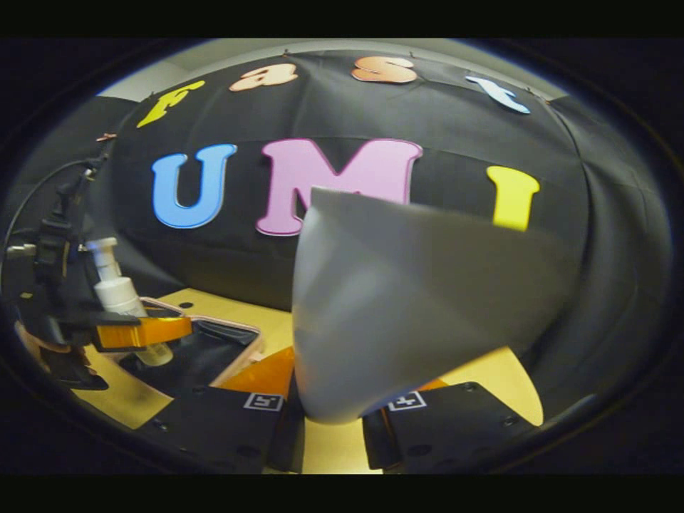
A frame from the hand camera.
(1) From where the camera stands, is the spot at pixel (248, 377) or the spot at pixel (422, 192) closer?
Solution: spot at pixel (248, 377)
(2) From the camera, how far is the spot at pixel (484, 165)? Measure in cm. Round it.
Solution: 38
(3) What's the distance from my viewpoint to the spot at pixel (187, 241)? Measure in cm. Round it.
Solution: 57
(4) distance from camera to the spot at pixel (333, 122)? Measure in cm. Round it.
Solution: 40
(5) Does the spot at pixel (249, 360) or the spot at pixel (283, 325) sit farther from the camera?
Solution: spot at pixel (283, 325)
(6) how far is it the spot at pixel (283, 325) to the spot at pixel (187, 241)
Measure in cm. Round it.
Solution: 45
